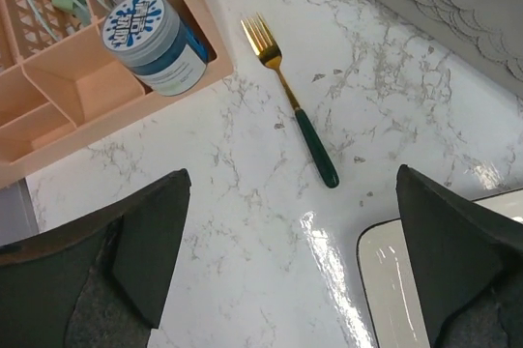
how long is the thing, the blue-lidded jar near (145, 33)
I need it in inches.

It's 3.6 in long.

Compute the depth of the green handle near (325, 166) in camera coordinates. I need it in inches.

It's 14.0 in away.

How far is the fork near (263, 43) away from the blue-lidded jar near (145, 33)? I need it in inches.

Roughly 5.0 in.

